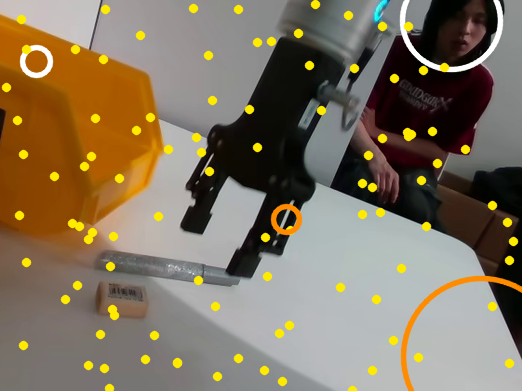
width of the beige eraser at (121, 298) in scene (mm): 22
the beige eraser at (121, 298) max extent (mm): 34
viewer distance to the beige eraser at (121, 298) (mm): 371
